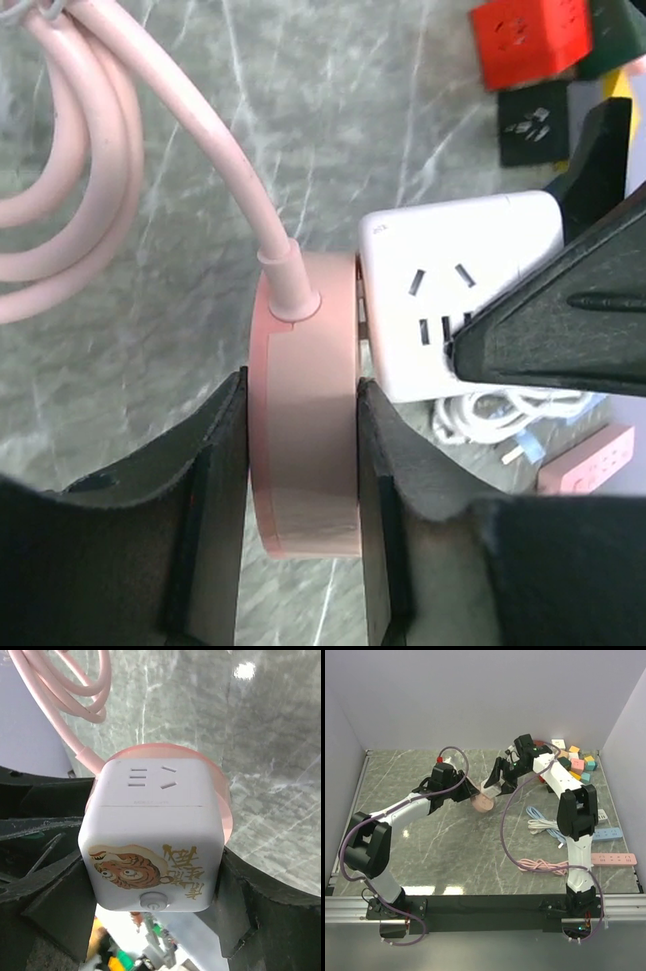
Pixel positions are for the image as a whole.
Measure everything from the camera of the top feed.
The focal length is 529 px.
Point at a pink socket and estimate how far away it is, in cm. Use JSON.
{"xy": [305, 445], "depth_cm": 13.2}
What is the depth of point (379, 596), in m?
0.088
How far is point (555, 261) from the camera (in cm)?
14.0
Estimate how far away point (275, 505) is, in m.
0.136
